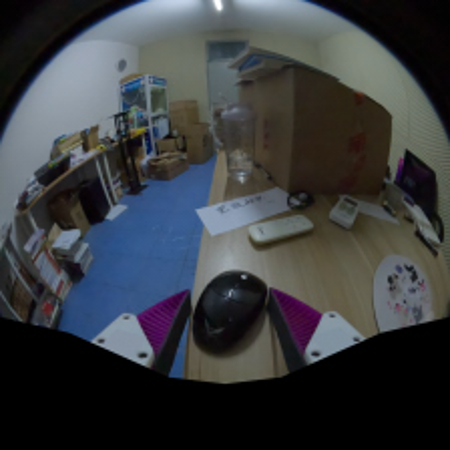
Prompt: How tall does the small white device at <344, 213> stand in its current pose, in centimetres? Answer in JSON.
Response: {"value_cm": 1.8}

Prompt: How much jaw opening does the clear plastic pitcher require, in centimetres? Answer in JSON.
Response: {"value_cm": 7.9}

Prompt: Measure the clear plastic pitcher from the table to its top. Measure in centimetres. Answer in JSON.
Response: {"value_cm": 19.5}

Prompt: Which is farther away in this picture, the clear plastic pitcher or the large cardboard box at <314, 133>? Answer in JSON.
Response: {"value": "clear plastic pitcher"}

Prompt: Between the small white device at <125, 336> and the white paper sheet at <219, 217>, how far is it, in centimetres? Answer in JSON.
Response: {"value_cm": 28.4}

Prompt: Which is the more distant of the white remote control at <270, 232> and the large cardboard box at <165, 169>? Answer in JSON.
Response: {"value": "large cardboard box"}

